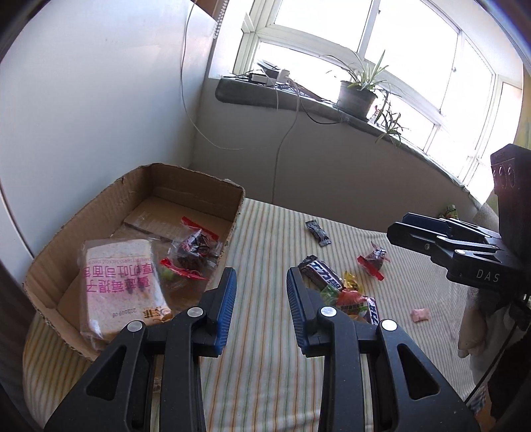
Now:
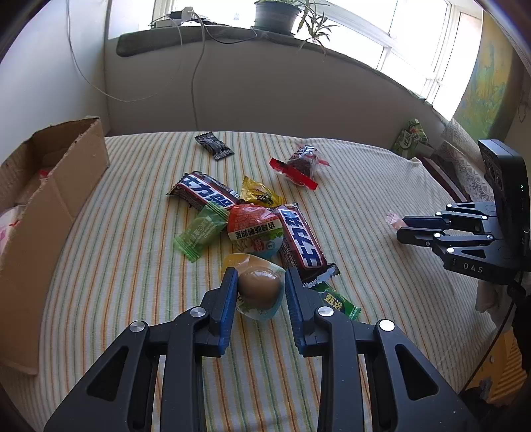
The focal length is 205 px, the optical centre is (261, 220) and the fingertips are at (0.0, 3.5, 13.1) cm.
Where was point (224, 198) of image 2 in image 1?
[336, 282]
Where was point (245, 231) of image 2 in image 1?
[347, 306]
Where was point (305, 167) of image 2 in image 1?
[378, 264]
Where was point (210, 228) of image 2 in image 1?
[329, 301]
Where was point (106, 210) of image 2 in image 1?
[247, 269]
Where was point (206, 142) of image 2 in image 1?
[314, 229]
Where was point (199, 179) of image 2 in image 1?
[322, 266]
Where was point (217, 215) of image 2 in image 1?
[333, 293]
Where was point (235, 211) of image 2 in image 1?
[343, 293]
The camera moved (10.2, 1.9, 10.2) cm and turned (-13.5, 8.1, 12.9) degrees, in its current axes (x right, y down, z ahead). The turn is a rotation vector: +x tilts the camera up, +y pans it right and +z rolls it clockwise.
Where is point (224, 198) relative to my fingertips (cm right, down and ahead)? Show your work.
Match in image 1: (336, 282)
Lens distortion: too large to triangulate
Depth by eye ≈ 16.6 cm
Right of the camera = (x − centre x) × depth ÷ focal length = (224 − 261) × 16.6 ÷ 205 = -3.0 cm
Down from the camera = (y − centre y) × depth ÷ focal length = (198 − 220) × 16.6 ÷ 205 = -1.8 cm
From the fingertips = (right, down, depth) − fingertips = (-3.0, -1.8, 16.6) − (0.0, 3.5, 13.1) = (-3.0, -5.3, 3.5) cm
Between the fingers? no
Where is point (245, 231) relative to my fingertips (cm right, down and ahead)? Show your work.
Match in image 1: (347, 306)
Lens distortion: too large to triangulate
Depth by eye ≈ 14.7 cm
Right of the camera = (x − centre x) × depth ÷ focal length = (245 − 261) × 14.7 ÷ 205 = -1.1 cm
Down from the camera = (y − centre y) × depth ÷ focal length = (231 − 220) × 14.7 ÷ 205 = 0.8 cm
From the fingertips = (right, down, depth) − fingertips = (-1.1, 0.8, 14.7) − (0.0, 3.5, 13.1) = (-1.1, -2.7, 1.6) cm
Between the fingers? no
